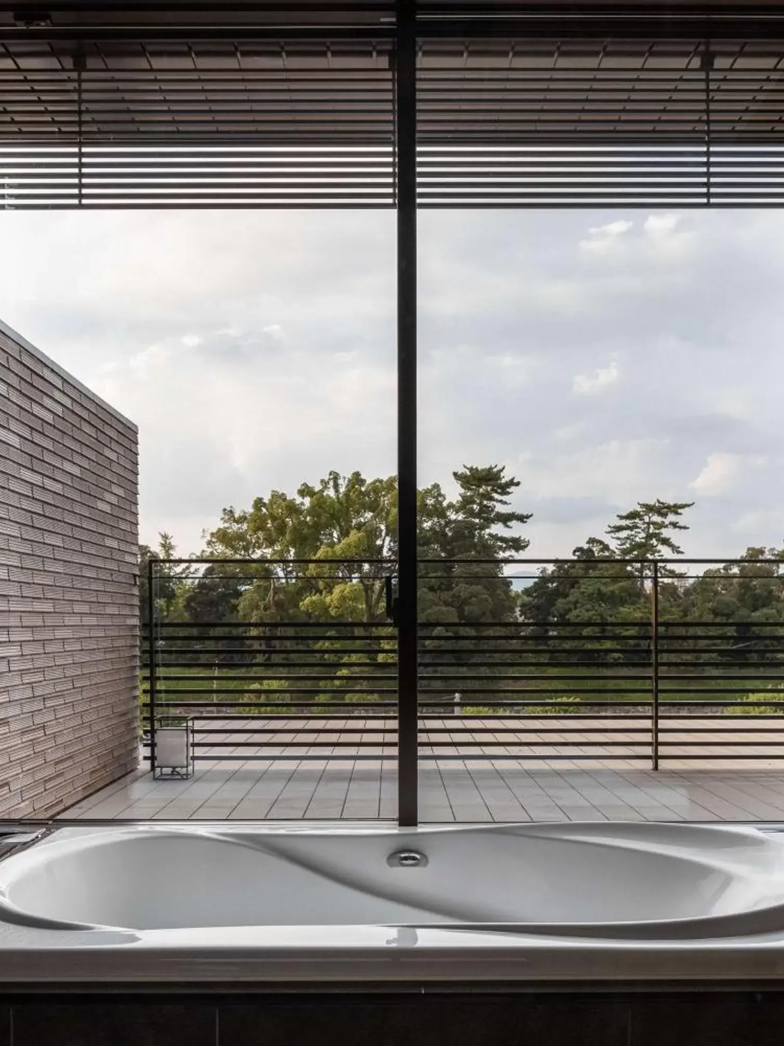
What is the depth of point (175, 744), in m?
4.539
